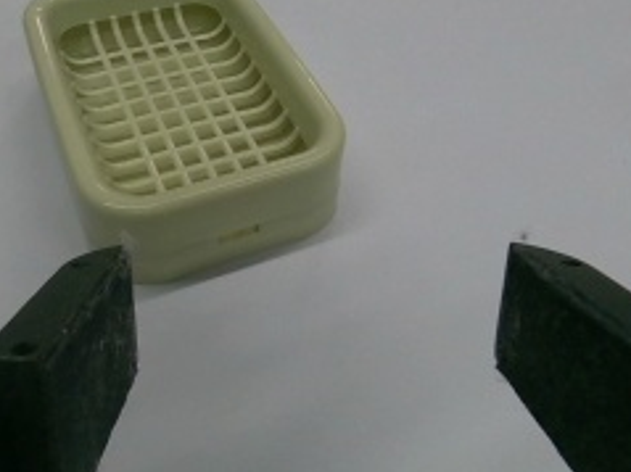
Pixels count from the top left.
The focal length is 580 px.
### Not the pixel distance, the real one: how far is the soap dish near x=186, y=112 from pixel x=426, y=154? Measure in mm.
93 mm

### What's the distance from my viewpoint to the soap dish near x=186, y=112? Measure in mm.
203 mm

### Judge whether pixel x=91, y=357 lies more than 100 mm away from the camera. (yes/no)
no

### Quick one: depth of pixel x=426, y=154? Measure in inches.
8.9 in

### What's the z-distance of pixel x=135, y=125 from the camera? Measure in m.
0.195 m

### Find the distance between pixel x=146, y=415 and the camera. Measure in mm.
151 mm

